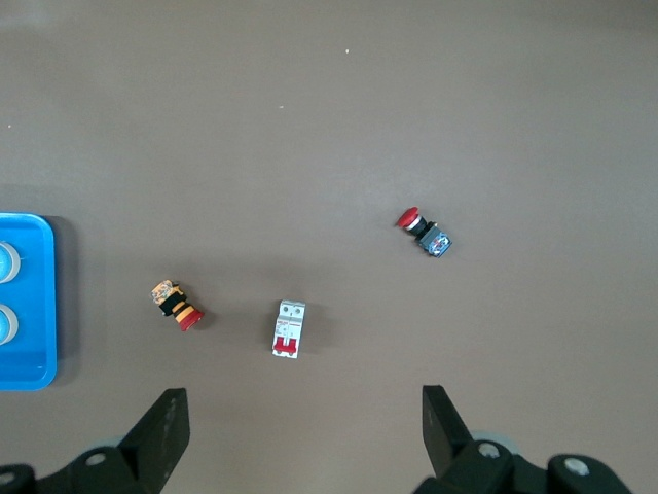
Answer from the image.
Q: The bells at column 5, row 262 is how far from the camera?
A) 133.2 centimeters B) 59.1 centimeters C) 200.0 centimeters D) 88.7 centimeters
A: B
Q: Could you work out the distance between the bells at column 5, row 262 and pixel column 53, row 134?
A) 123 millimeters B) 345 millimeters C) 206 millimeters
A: C
